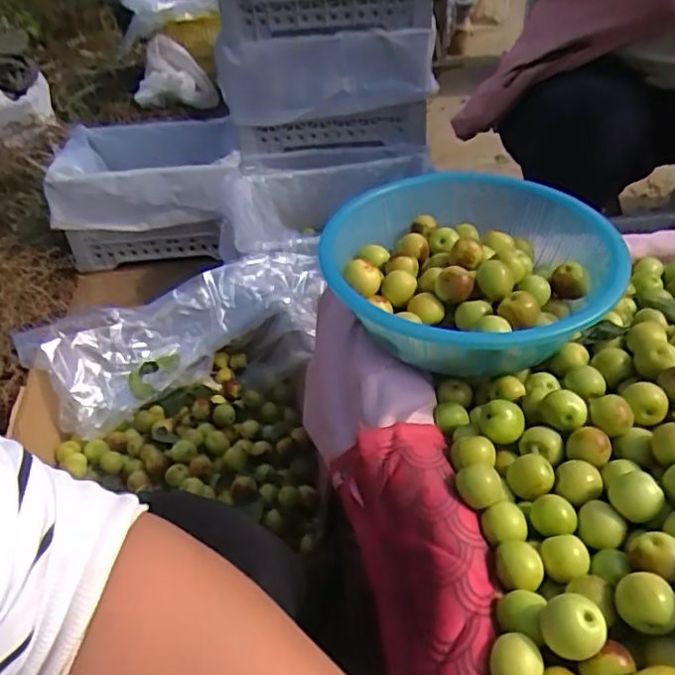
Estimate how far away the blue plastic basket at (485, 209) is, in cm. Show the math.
Opposite edges: (317, 252), (628, 282)
Physical span ≈ 30.5 cm
Span in pixels = √((628 − 317)² + (282 − 252)²) = 312 px
Focal length ≈ 600 px
Distance from the camera = focal length × physical span / span in pixels = 600 × 30.5 / 312 = 58.7 cm
